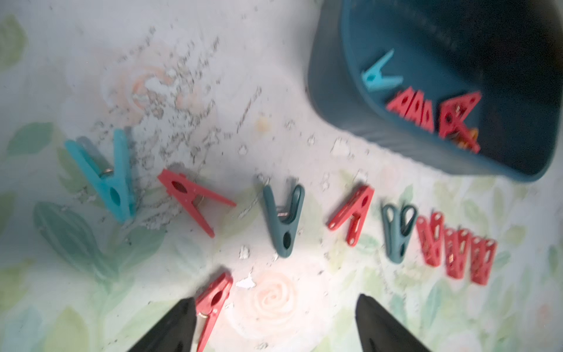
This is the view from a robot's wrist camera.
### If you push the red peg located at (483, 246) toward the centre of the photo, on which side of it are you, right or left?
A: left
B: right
B

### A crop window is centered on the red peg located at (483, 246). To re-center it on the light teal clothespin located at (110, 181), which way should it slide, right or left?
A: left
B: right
A

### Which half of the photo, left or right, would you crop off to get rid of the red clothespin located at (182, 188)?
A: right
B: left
B

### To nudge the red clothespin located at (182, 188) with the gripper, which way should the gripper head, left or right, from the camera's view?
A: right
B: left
B

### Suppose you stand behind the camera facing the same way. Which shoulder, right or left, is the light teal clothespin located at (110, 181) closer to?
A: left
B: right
A

